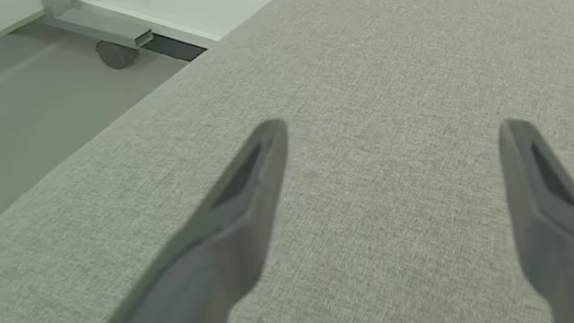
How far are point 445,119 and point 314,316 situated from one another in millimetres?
126

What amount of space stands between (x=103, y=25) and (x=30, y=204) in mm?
658

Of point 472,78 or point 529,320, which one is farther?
point 472,78

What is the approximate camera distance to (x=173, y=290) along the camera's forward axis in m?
0.074

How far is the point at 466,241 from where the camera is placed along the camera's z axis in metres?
0.226

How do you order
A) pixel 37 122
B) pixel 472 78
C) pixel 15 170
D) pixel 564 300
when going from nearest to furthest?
pixel 564 300, pixel 472 78, pixel 15 170, pixel 37 122

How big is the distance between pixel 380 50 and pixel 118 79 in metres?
0.636

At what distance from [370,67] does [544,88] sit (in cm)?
10.6

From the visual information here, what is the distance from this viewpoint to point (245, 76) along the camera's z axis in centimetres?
33.7

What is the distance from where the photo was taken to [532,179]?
8.3 centimetres

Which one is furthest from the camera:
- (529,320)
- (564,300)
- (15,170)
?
(15,170)

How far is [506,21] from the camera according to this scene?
1.168 ft

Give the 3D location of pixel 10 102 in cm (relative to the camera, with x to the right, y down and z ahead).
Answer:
(-40.6, -9.2, 86.3)

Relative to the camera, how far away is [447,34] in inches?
13.56

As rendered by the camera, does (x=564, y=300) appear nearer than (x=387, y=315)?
Yes

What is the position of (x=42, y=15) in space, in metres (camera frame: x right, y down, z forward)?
(-0.387, -0.234, 0.897)

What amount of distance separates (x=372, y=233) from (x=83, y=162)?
0.155 metres

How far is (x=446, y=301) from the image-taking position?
8.29 inches

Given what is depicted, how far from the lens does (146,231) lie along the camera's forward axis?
0.253 m

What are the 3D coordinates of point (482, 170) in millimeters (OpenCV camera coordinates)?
(94, 5, 251)

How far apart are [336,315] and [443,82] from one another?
15.5 centimetres

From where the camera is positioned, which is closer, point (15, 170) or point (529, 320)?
point (529, 320)

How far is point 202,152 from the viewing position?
0.287m
